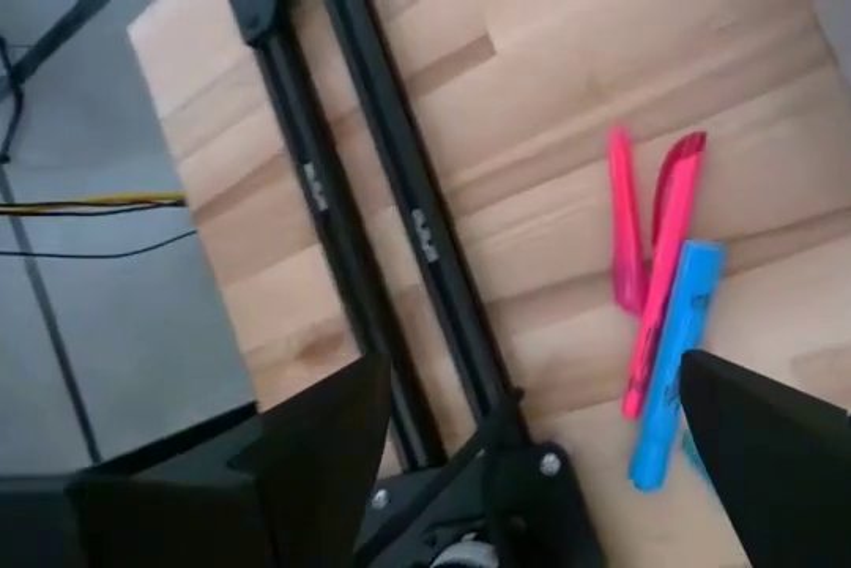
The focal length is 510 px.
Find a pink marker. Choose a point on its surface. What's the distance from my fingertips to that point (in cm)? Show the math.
Where the fingertips would meet: at (543, 378), depth ~ 11.0 cm
Pink marker: at (683, 164), depth ~ 22.8 cm
Forward = object depth - fingertip depth = 22.8 - 11.0 = 11.8 cm
Right of the fingertips ~ 7.4 cm
Down from the fingertips ~ -7.5 cm
Total distance = sqrt(forward**2 + right**2 + down**2) = sqrt(11.8**2 + 7.4**2 + (-7.5)**2) = 15.8 cm
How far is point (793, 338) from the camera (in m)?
0.23
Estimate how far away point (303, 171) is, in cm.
29.7
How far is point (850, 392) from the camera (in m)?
0.22
